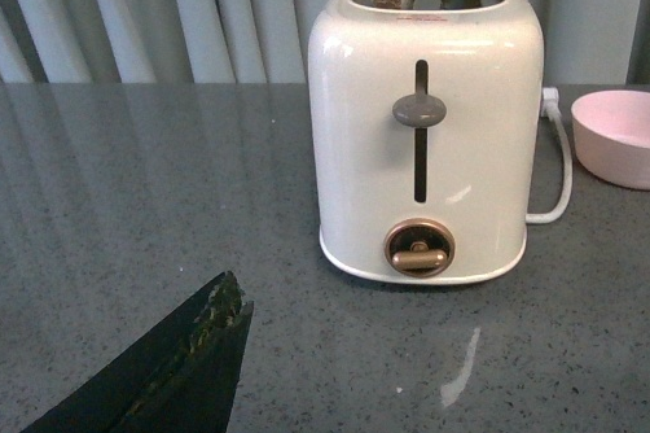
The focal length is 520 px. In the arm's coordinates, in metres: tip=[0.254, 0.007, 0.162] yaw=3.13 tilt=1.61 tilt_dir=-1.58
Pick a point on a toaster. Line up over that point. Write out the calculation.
Toaster: at (425, 90)
Spot straight below the gripper: below the picture
Gap right in the picture ~ 0.003 m
Gap up in the picture ~ 0.155 m
Picture right, in the arm's axes = (cos(yaw), sin(yaw)) = (cos(3.13), sin(3.13)) = (-1.000, 0.012)
Picture up, in the arm's axes = (-sin(yaw), cos(yaw)) = (-0.012, -1.000)
Move = gap right * picture right + gap up * picture up = 0.003 * (-1.000, 0.012) + 0.155 * (-0.012, -1.000) = (-0.005, -0.155) m
New position = tip + move = (0.254, 0.007) + (-0.005, -0.155) = (0.249, -0.148) m
Distance to move = sqrt((-0.005)**2 + (-0.155)**2) = 0.155 m
Lined up already (within 0.02 m)? 0.155 >= 0.02, so no
